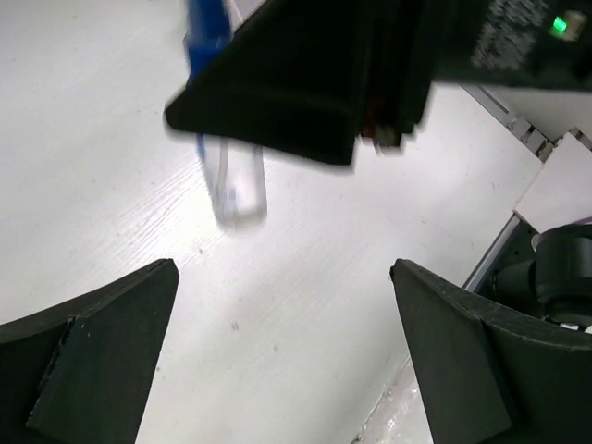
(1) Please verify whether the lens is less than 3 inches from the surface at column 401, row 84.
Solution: No
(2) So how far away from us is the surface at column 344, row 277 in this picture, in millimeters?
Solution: Depth: 399 millimeters.
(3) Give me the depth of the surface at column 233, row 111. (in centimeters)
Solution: It's about 14.7 centimeters away.
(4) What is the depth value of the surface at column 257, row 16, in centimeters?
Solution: The depth is 12.7 centimeters.
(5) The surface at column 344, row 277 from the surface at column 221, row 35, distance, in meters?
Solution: They're about 0.299 meters apart.
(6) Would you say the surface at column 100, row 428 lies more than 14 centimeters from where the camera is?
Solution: No
